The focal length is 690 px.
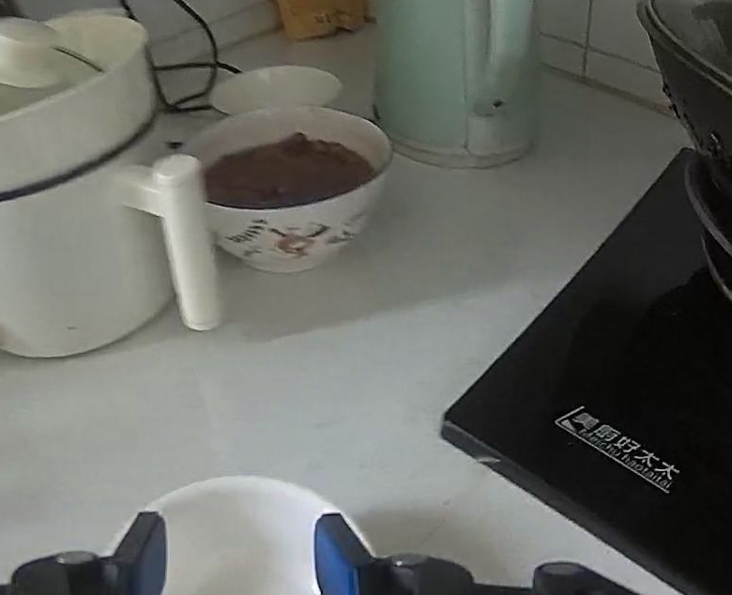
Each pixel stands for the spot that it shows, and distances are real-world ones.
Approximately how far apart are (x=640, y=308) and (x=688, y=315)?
0.121 feet

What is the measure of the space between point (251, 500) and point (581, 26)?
675mm

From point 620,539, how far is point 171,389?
27.4cm

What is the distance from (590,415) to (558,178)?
0.278m

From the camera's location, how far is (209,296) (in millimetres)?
410

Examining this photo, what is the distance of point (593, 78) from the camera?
76.9 centimetres

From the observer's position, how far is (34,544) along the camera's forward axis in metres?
0.321

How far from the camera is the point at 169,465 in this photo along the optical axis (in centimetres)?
36.6

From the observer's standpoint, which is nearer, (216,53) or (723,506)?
(723,506)

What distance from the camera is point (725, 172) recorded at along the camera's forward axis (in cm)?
34.6

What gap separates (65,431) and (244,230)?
168mm

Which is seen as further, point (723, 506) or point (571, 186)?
point (571, 186)

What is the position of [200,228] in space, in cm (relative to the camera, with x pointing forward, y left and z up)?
(37.9, 9.1, 3.9)

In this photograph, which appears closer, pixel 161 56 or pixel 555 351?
pixel 555 351

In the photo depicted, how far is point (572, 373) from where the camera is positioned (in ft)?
1.336

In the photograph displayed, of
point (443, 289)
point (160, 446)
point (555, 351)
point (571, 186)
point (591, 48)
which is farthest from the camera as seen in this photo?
point (591, 48)

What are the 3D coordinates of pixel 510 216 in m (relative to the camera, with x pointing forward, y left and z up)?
(0.554, -0.118, 0.066)

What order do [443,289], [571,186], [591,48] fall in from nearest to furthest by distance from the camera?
1. [443,289]
2. [571,186]
3. [591,48]

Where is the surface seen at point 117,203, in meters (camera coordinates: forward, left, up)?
(0.382, 0.142, 0.057)

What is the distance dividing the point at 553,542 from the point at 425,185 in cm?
33.6

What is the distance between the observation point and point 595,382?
0.402 meters

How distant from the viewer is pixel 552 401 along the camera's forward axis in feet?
1.286

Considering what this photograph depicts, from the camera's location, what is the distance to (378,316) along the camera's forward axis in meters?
0.461
